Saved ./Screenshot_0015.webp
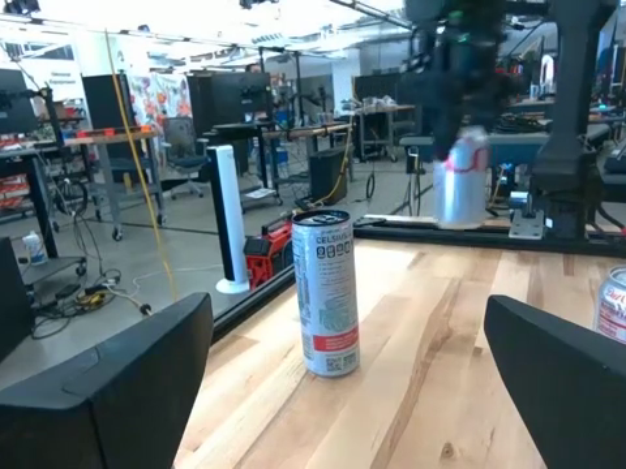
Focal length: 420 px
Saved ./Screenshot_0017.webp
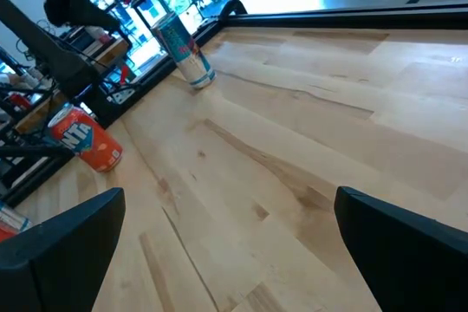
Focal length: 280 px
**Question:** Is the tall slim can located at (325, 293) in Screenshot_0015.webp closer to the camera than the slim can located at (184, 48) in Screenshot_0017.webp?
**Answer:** Yes

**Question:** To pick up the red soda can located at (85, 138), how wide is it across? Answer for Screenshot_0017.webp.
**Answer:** 6.2 cm

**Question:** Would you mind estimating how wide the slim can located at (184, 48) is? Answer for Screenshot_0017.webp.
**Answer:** 4.8 cm

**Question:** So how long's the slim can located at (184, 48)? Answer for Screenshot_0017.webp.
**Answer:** 13.9 cm

